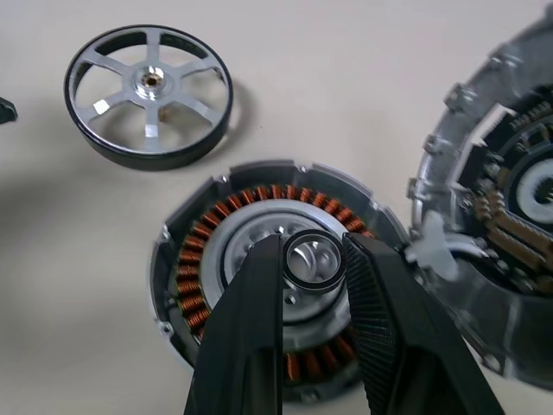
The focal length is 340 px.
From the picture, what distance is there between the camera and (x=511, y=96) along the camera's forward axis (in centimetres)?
9.7

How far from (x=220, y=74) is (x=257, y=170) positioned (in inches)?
2.96

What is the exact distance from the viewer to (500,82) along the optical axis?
0.100 metres

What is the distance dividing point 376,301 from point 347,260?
2.7cm

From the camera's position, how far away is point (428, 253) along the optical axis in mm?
113

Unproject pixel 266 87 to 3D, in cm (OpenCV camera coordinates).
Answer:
(-0.3, -7.7, 21.4)

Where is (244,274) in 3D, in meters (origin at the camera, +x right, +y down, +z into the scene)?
(-0.006, 0.015, 0.077)

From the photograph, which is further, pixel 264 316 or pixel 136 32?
pixel 136 32

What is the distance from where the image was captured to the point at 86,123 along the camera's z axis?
0.526 feet

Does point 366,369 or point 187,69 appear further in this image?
point 187,69

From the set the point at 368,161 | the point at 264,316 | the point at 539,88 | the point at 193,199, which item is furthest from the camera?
the point at 368,161

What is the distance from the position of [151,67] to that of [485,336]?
0.177m

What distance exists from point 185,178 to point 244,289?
0.368ft

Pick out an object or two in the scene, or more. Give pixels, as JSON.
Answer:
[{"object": "small ring", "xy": [310, 258]}]

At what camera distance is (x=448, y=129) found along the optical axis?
11.7 cm

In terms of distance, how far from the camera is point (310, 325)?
11.2 centimetres

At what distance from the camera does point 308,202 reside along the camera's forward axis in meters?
0.143

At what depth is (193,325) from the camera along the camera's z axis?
11.1 cm
